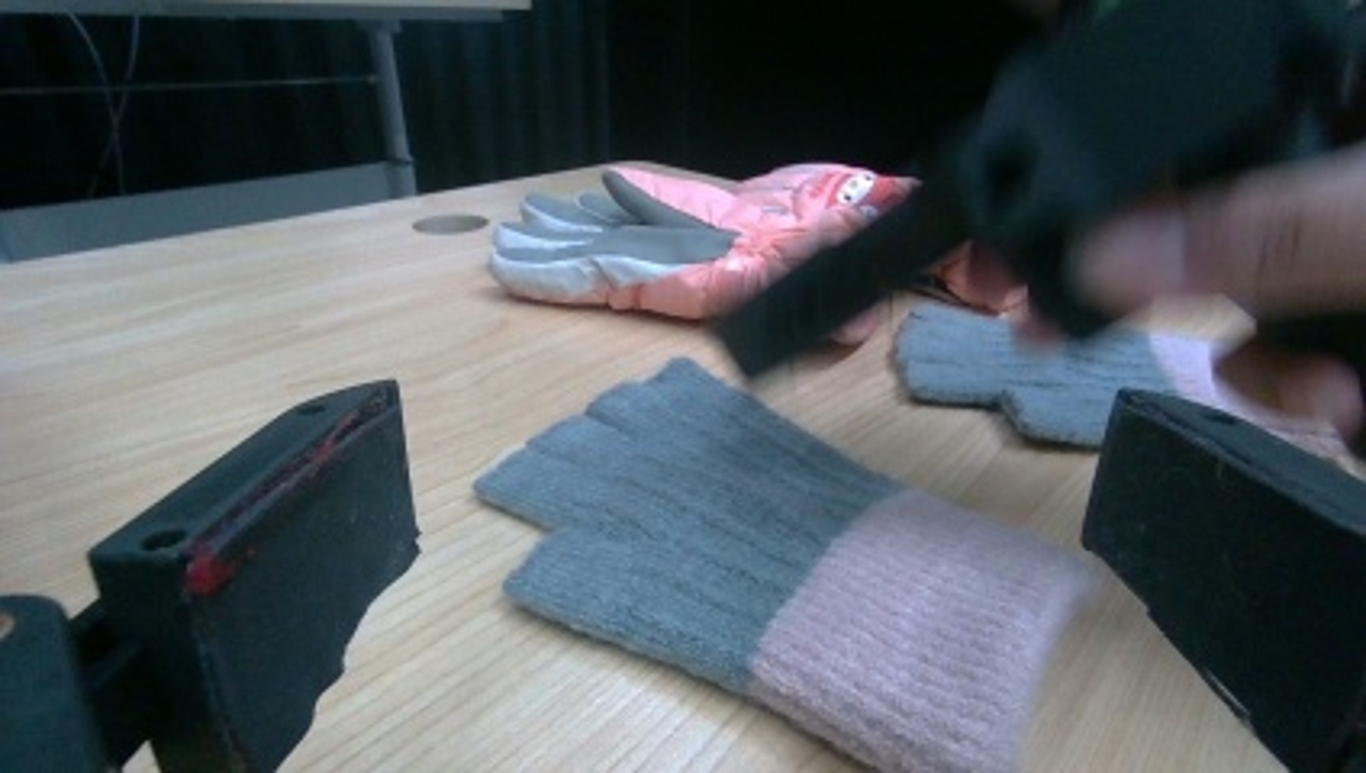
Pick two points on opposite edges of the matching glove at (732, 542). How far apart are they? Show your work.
True size ≈ 15.2 cm
Edge pixels: (525, 447), (1035, 680)
Size in the image = √((1035 - 525)² + (680 - 447)²) = 561 px
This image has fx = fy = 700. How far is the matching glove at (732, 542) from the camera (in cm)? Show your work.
Depth = focal length · true size / size in the image = 700 · 15.2 / 561 = 19.0 cm
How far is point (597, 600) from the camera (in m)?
0.17
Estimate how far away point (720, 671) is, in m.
0.15
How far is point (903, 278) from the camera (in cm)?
14.0
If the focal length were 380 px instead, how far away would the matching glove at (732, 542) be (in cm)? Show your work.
Depth = focal length · true size / size in the image = 380 · 15.2 / 561 = 10.3 cm
